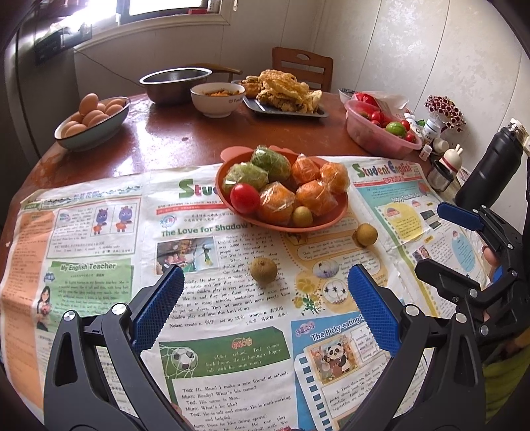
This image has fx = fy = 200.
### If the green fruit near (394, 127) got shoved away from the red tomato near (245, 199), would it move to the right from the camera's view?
yes

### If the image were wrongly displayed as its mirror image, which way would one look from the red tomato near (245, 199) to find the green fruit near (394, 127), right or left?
left

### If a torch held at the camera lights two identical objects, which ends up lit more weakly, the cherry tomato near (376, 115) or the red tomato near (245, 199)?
the cherry tomato

